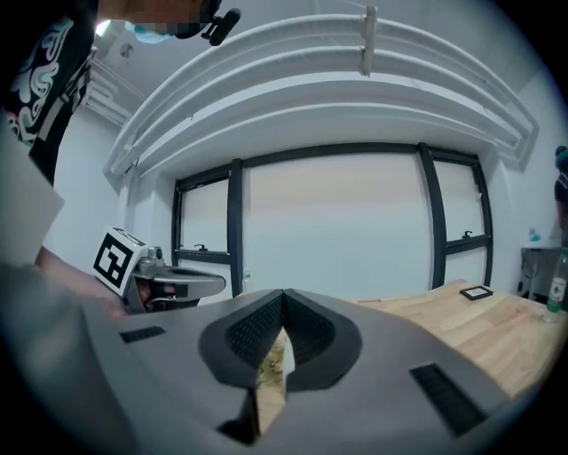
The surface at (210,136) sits 95.4 cm from the camera.
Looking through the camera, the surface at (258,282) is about 111.7 cm away.
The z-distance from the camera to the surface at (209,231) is 125.6 cm.
